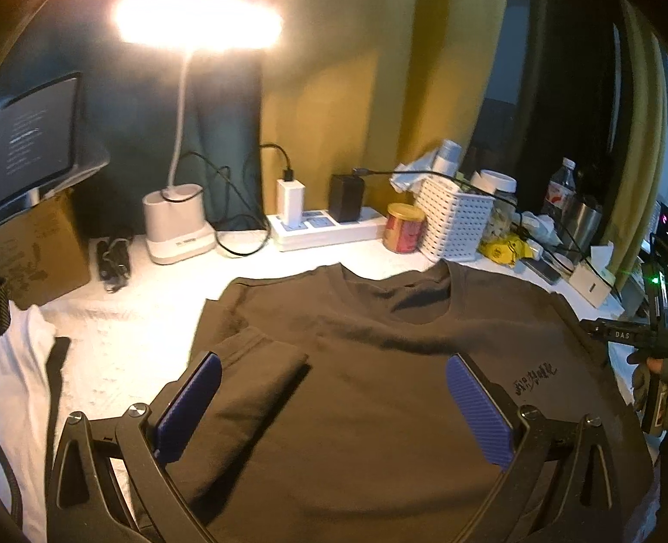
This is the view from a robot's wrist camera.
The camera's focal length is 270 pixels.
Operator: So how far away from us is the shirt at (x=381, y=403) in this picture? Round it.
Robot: Estimated at 19 centimeters.
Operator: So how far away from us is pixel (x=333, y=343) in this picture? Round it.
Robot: Estimated at 24 centimeters.
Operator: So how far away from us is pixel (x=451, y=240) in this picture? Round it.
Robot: Estimated at 36 centimeters.
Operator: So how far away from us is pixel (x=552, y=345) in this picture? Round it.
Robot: Estimated at 24 centimeters.
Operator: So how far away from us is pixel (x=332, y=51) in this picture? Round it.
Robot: Estimated at 25 centimeters.
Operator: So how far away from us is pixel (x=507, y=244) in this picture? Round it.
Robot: Estimated at 38 centimeters.
